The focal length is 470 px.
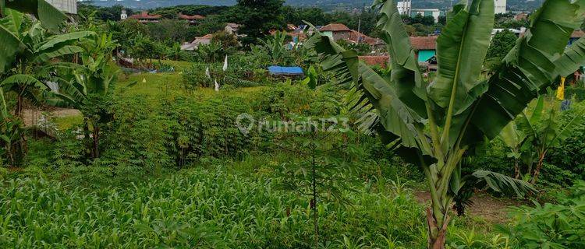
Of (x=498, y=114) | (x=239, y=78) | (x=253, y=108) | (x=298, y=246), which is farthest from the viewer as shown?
(x=239, y=78)

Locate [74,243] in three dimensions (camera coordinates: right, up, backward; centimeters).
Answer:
(-202, -110, -436)

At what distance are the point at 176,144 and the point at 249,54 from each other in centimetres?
1986

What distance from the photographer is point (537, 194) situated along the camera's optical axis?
6.88 m

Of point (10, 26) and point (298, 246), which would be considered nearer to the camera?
point (298, 246)

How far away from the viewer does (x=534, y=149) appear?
716 cm

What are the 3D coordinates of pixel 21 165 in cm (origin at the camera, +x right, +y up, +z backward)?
(-443, -67, -770)

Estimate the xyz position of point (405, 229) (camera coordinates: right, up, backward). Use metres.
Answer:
(1.25, -1.17, -5.23)

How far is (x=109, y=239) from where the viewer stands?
449cm

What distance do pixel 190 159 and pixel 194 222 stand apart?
3.27 metres

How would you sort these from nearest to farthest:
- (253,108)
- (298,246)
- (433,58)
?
(298,246), (253,108), (433,58)

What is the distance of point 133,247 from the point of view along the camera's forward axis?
4.41 m

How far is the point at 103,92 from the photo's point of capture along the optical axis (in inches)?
346

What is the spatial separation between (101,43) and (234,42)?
24.7 meters

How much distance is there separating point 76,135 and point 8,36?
176cm

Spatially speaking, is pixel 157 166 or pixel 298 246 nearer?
pixel 298 246

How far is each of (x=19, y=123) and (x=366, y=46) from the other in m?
35.1

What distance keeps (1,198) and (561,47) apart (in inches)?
236

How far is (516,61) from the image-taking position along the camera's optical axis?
3.69 metres

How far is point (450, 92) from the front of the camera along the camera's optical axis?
3.89 metres

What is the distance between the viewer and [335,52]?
4.11m

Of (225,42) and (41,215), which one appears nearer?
(41,215)

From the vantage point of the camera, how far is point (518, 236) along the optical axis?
155 inches
